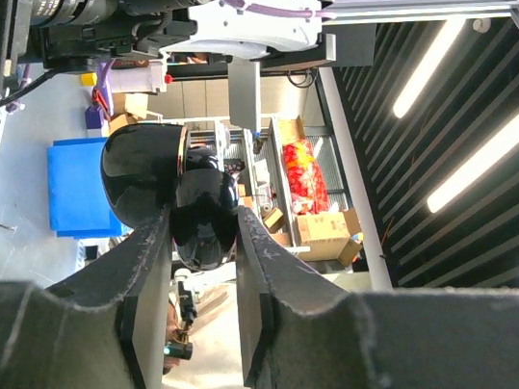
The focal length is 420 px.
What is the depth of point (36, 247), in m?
0.571
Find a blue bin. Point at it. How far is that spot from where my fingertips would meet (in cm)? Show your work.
Where the fingertips would meet: at (201, 214), depth ≈ 14.9 cm
Blue bin: at (82, 218), depth ≈ 63.1 cm
Forward = object depth - fingertip depth = 63.1 - 14.9 = 48.2 cm
Right of the fingertips ≈ -18.9 cm
Down from the fingertips ≈ 6.6 cm
Total distance = √(forward² + right² + down²) = √(48.2² + (-18.9)² + 6.6²) = 52.2 cm
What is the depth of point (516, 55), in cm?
243.4
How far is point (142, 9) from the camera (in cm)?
26.8
